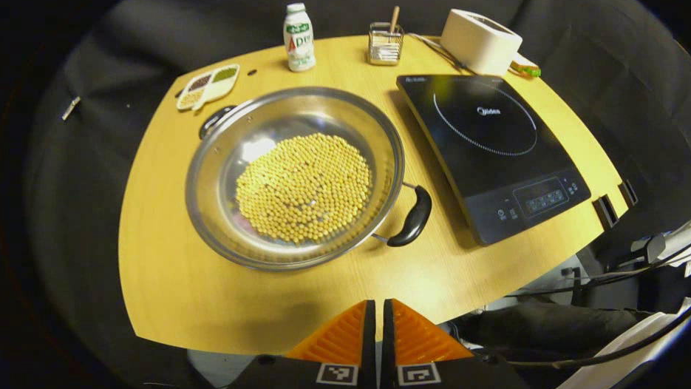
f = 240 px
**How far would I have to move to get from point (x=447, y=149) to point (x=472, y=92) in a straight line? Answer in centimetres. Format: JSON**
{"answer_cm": 17.7}

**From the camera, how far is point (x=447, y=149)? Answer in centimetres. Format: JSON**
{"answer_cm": 29.3}

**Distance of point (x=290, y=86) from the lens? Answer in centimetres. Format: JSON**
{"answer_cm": 46.4}

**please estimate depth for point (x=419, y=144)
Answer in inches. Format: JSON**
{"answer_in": 14.1}

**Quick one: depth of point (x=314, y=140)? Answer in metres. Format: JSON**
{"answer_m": 0.339}

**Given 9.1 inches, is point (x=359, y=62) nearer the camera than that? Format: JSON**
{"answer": false}

